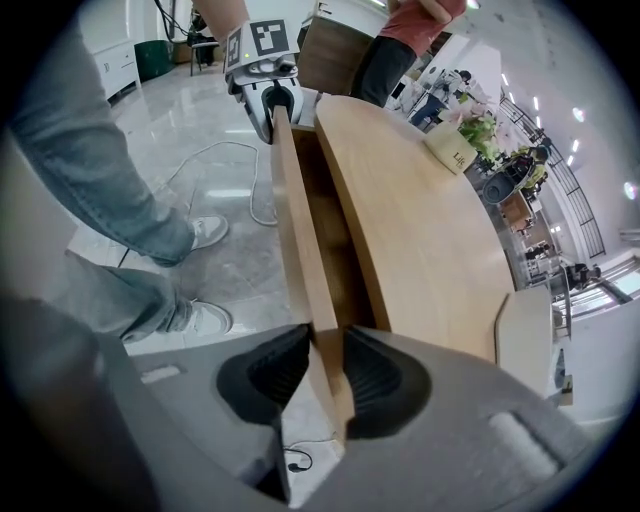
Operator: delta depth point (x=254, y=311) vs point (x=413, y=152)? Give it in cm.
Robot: 25.3
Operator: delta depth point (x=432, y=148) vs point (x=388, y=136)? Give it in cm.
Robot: 6.7
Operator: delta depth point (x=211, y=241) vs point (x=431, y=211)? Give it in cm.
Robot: 31.9
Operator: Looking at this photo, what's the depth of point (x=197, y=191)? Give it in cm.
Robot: 52.7
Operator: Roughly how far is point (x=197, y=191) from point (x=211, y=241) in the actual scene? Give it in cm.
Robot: 28.1
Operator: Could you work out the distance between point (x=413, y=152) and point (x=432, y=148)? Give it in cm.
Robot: 13.0
